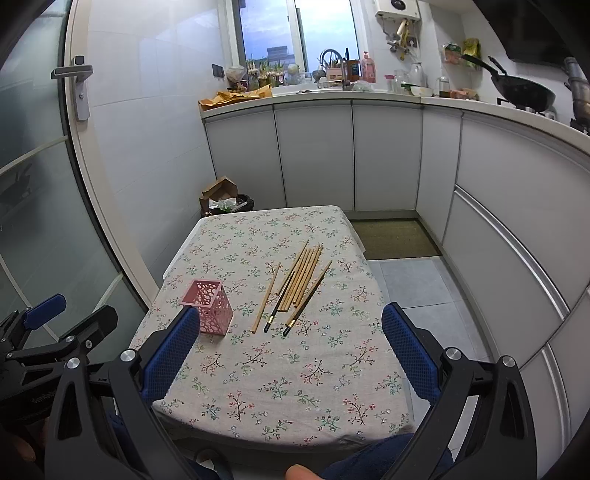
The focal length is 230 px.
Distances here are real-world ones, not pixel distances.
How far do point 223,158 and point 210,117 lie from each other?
0.858ft

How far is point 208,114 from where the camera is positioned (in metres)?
1.043

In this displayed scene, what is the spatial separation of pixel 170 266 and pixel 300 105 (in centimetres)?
96.5

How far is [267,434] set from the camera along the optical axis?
27.1cm

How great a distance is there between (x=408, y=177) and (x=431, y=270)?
1.839ft

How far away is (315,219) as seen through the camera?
81.7cm

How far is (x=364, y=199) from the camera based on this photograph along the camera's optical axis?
128.0cm

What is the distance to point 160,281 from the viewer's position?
30.90 inches

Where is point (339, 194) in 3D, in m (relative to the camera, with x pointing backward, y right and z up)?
(-1.281, 0.282, 0.290)

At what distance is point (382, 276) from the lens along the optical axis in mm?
986

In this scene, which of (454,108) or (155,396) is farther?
(454,108)

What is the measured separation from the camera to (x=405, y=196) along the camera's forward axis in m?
1.234

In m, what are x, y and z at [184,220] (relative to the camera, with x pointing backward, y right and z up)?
(-0.970, -0.493, 0.114)

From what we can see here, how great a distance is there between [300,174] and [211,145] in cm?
54.9

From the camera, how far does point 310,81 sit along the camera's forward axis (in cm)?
140.6

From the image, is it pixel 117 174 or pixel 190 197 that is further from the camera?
pixel 190 197

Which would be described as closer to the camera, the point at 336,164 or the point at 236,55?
the point at 336,164

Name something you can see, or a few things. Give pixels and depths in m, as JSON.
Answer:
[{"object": "pink perforated holder", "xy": [208, 307], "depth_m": 0.400}, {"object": "mat", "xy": [395, 238], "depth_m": 1.200}, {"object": "floral tablecloth", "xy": [288, 369], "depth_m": 0.376}]
